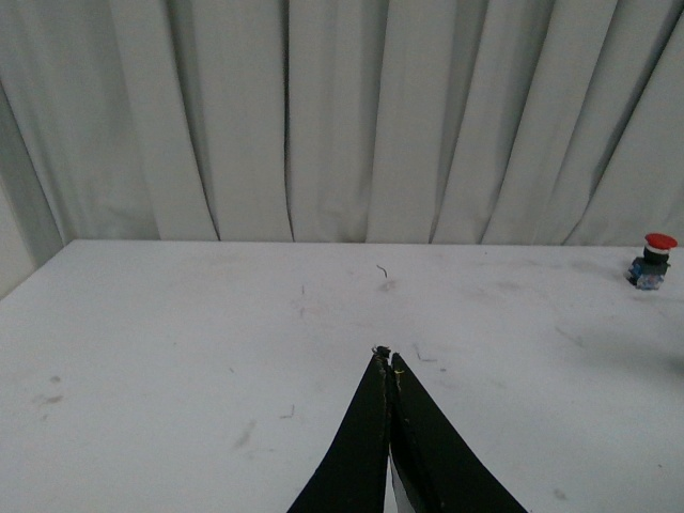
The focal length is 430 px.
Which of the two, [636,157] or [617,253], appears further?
[617,253]

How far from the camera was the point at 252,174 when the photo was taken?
2.040 feet

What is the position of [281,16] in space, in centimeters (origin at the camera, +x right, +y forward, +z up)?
(-7.3, 50.6, 29.5)

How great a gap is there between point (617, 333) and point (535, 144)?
0.27 metres

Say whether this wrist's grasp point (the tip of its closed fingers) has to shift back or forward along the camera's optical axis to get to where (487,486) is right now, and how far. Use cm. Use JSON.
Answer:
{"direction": "back", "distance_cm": 3.9}

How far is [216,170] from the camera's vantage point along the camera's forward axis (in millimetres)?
618

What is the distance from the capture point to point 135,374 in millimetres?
453

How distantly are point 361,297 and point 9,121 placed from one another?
1.753 ft

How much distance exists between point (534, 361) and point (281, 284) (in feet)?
1.11

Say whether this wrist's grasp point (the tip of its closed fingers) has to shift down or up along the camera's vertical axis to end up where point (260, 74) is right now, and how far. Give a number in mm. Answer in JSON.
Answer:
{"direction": "up", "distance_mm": 261}

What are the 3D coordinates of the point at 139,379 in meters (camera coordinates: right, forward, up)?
(-0.215, 0.447, -0.124)

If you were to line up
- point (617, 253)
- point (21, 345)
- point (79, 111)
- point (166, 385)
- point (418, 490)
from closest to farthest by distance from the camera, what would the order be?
point (418, 490), point (166, 385), point (21, 345), point (79, 111), point (617, 253)

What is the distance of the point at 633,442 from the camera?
392 millimetres

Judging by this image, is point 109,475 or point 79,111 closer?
point 109,475

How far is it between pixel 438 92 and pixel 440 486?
22.34 inches

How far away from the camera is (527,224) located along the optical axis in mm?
684

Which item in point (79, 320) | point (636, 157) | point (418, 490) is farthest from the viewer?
point (636, 157)

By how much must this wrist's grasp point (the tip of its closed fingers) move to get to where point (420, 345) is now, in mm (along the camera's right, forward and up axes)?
(83, 402, -77)

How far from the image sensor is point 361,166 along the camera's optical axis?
0.62 m

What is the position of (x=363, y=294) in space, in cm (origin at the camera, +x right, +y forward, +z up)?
(2.9, 59.0, -4.4)

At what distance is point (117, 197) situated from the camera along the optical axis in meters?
0.65

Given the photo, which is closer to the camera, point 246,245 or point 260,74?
point 260,74

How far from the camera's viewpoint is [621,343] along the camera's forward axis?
513 mm

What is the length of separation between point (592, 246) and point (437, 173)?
31.3 centimetres

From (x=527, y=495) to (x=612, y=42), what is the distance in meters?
0.53

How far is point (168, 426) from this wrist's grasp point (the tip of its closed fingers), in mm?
366

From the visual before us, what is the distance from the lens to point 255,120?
1.882ft
